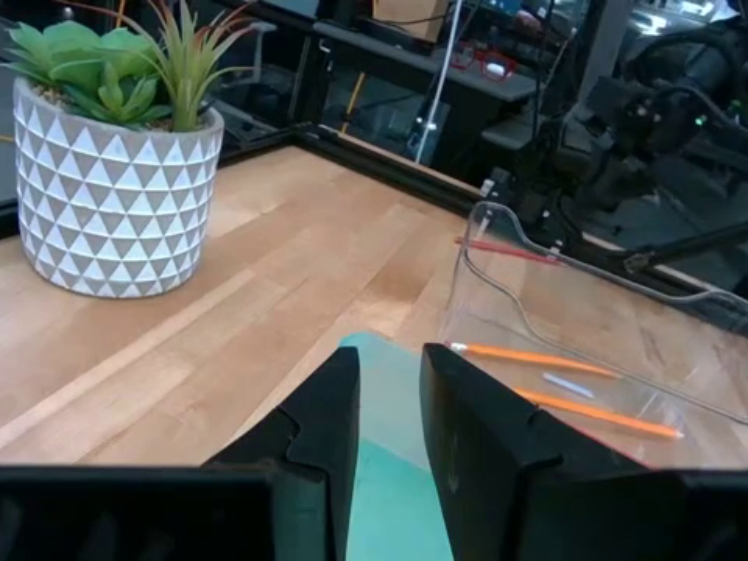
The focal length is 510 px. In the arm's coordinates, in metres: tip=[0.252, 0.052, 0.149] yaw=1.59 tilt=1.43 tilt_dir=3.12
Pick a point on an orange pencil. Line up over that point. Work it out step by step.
Orange pencil: pixel (639, 427)
Going straight down, the gripper lands: below the picture
Gap right in the picture ≈ 0.284 m
Gap up in the picture ≈ 0.211 m
Picture right, in the arm's axes = (cos(yaw), sin(yaw)) = (cos(1.59), sin(1.59)) = (-0.019, 1.000)
Picture up, in the arm's axes = (-sin(yaw), cos(yaw)) = (-1.000, -0.019)
Move = gap right × picture right + gap up × picture up = 0.284 × (-0.019, 1.000) + 0.211 × (-1.000, -0.019) = (-0.216, 0.280) m
New position = tip + move = (0.252, 0.052) + (-0.216, 0.280) = (0.036, 0.332) m
Length of the move = √((-0.216)² + 0.280²) = 0.354 m
Lined up to begin with (within 0.02 m)? 0.354 ≥ 0.02, so no
